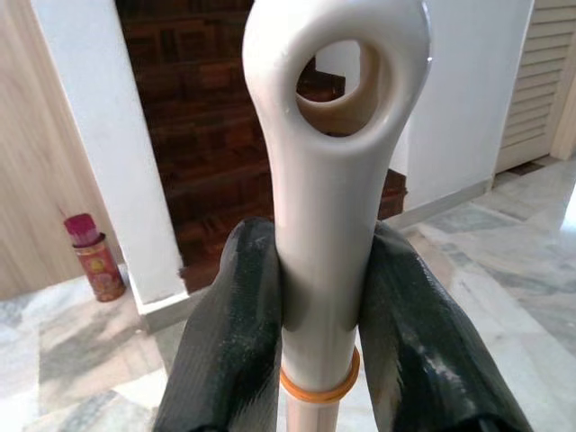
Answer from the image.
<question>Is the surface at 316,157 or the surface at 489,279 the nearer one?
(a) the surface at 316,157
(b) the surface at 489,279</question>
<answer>(a)</answer>
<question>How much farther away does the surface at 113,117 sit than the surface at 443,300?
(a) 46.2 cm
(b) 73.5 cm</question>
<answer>(b)</answer>
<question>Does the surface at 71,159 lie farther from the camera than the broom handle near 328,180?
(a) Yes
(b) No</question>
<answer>(a)</answer>
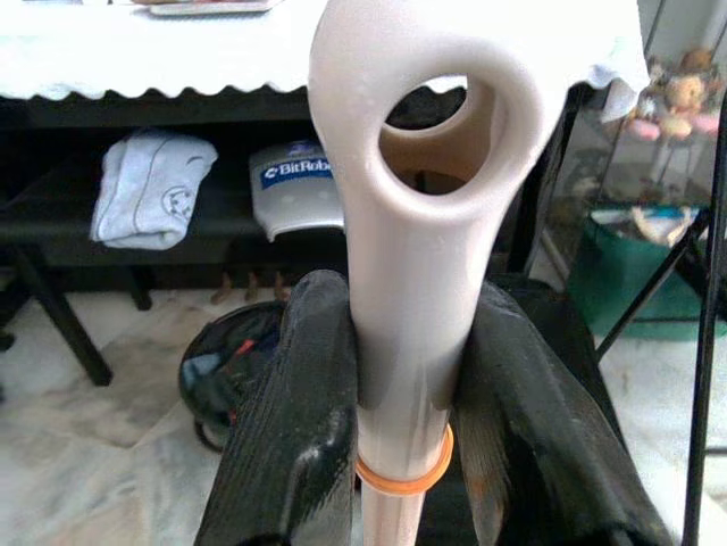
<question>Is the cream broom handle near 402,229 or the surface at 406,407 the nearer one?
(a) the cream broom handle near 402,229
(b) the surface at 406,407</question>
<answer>(a)</answer>
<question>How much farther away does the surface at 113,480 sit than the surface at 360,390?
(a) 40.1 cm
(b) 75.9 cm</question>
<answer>(b)</answer>
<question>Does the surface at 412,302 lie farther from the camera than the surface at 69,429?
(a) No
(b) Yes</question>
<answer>(a)</answer>
